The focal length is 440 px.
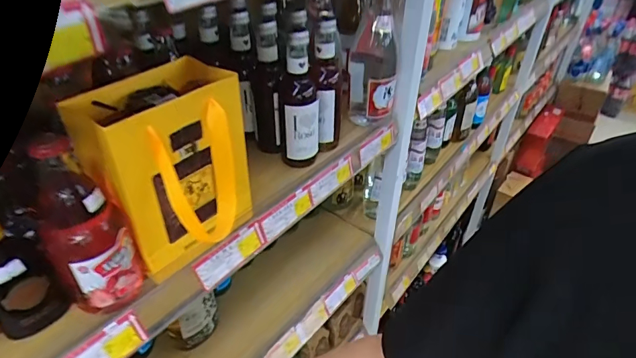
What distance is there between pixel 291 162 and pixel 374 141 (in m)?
0.151

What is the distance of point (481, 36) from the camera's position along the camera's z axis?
1.074 m

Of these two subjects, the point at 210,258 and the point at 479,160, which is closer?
the point at 210,258

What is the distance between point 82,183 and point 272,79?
0.930 ft

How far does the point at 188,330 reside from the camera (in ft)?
2.241

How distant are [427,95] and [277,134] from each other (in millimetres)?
336

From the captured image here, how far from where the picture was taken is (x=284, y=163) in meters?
0.605

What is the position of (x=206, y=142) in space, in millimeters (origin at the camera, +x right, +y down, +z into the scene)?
(-107, -35, 421)

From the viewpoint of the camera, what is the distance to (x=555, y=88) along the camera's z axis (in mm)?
2547

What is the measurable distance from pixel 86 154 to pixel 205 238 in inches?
5.14

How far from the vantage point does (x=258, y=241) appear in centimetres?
52.8

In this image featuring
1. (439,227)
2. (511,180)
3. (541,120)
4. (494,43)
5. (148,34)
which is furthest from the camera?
(541,120)

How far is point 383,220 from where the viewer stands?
3.204 ft

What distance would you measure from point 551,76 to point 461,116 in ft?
5.309

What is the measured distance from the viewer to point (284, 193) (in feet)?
1.848

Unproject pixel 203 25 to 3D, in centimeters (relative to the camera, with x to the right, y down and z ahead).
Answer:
(-16.4, -21.9, 62.4)

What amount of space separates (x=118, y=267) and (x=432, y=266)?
4.769ft

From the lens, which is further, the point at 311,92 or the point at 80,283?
the point at 311,92

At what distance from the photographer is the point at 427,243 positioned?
1.301 meters

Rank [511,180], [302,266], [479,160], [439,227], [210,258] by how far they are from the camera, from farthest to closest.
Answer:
1. [511,180]
2. [479,160]
3. [439,227]
4. [302,266]
5. [210,258]

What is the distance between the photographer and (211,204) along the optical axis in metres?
0.455

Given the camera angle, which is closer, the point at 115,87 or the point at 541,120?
the point at 115,87

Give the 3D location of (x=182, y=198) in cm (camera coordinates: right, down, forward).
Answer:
(-12.2, 1.7, 39.3)
